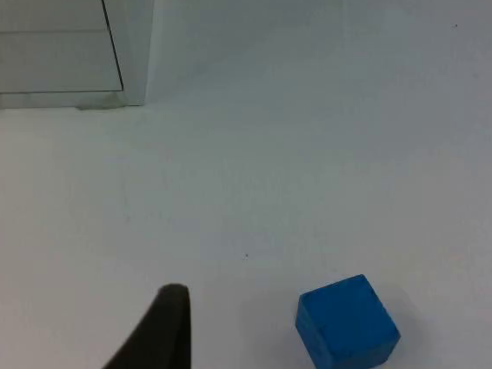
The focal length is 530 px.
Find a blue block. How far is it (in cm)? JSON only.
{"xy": [346, 324], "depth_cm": 34.9}
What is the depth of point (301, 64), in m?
0.590
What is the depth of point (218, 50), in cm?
61.6
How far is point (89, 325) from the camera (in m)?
0.415
